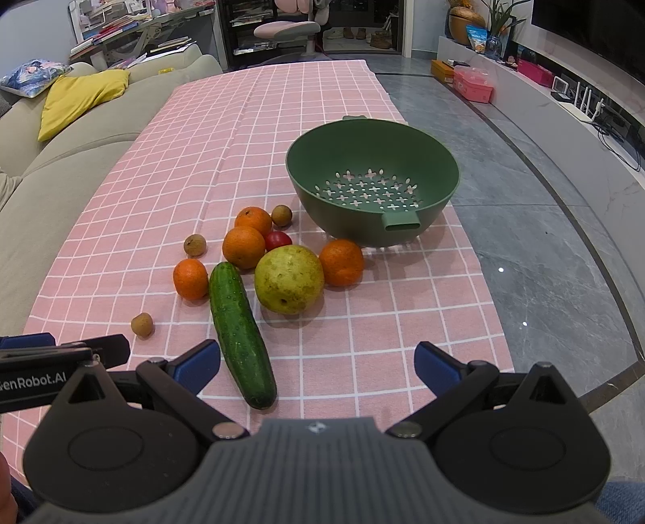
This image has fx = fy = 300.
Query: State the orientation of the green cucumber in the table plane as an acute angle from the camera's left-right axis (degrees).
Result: 66
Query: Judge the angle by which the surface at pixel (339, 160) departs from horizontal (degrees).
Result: 73
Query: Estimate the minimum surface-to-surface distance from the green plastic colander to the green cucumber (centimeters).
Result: 8.7
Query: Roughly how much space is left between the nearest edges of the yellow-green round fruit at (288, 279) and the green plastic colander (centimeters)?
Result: 4.1
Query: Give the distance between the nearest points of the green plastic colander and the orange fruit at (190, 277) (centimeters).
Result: 11.5
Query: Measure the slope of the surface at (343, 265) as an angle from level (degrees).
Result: 47
